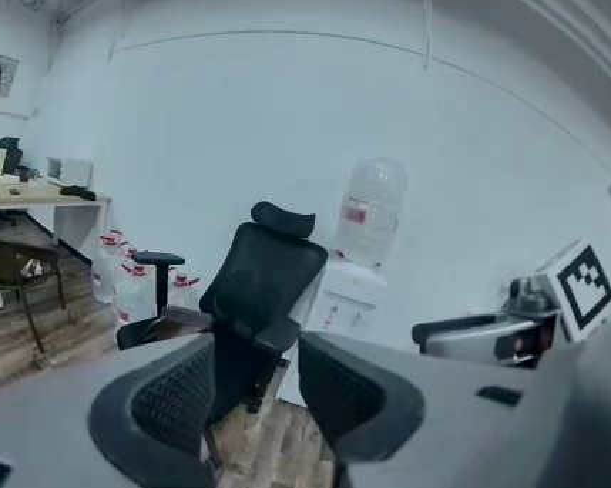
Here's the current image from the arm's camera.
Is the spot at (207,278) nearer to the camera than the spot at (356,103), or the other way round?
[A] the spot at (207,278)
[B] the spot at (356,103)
B

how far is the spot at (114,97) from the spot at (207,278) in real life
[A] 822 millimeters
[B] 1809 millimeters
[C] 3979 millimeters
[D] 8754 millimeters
B

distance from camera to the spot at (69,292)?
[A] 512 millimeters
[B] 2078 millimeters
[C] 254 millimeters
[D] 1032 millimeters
D

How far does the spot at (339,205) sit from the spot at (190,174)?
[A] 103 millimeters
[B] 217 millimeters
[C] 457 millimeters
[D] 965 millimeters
D

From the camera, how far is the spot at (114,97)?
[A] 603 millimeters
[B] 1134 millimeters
B

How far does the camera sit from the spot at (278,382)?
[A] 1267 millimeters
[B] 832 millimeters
A

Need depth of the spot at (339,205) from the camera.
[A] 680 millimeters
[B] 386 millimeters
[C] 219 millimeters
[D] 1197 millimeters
D

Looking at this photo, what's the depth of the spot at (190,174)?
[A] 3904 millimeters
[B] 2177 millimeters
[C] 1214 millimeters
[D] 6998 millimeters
C

